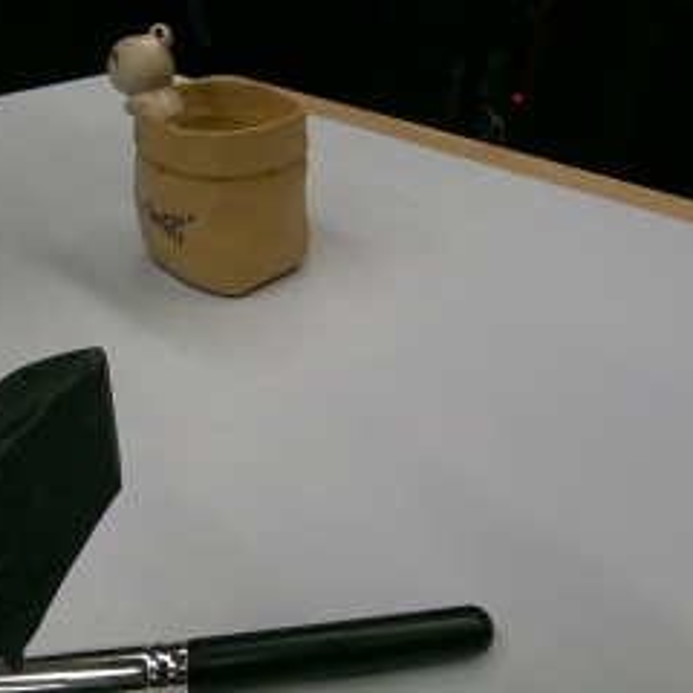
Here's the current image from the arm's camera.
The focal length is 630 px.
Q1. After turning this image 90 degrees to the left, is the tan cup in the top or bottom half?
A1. bottom

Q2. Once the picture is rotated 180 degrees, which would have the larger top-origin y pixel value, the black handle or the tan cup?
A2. the tan cup

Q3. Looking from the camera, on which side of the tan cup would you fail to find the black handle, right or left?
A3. left

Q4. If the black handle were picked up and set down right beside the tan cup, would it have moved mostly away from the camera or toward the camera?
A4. away from the camera

